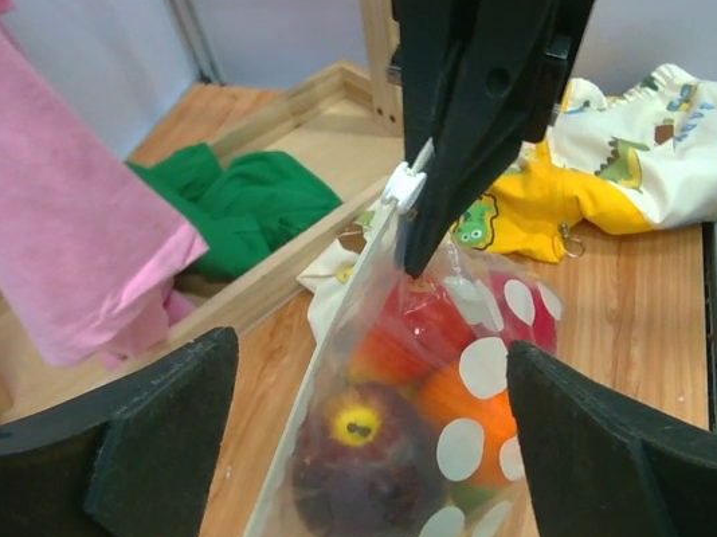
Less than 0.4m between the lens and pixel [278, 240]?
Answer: no
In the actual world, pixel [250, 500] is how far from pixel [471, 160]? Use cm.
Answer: about 33.2cm
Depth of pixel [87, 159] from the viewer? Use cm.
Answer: about 24.9cm
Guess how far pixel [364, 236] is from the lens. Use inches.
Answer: about 20.5in
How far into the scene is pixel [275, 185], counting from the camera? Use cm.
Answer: about 61.3cm
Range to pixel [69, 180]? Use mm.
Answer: about 247mm
